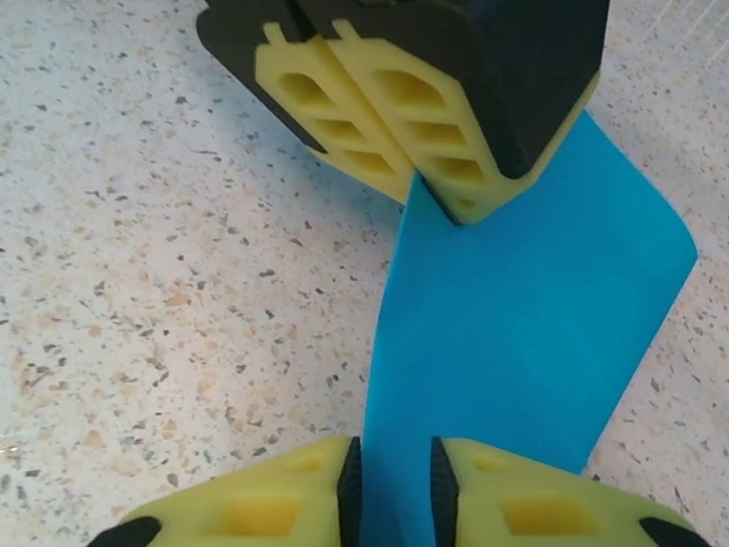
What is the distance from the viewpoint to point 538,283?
0.15m

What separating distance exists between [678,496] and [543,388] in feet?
0.16

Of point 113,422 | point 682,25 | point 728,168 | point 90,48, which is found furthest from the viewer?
point 682,25

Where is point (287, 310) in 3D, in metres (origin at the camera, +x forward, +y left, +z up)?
(0.144, 0.021, -0.010)

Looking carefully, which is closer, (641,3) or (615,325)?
(615,325)

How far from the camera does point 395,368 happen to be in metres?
0.12

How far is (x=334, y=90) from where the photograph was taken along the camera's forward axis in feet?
0.29

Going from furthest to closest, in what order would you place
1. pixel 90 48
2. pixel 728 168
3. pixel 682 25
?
1. pixel 682 25
2. pixel 728 168
3. pixel 90 48

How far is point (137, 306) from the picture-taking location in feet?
0.44

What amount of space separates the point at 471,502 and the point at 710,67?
34.8 cm

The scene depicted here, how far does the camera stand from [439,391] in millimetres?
125

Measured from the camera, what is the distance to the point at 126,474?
0.370 ft

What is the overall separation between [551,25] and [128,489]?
4.62 inches

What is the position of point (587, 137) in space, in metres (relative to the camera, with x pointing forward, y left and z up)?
(0.171, -0.073, 0.045)

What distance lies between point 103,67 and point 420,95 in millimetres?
141

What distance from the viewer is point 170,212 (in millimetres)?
152

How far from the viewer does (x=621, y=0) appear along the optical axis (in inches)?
12.99

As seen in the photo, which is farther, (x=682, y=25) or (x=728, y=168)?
(x=682, y=25)

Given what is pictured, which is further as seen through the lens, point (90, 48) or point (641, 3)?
point (641, 3)

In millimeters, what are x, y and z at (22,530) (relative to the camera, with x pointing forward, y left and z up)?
(103, 65, -49)

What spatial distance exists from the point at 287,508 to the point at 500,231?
9.3cm

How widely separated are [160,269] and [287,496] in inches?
3.50

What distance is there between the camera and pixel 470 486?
69 mm
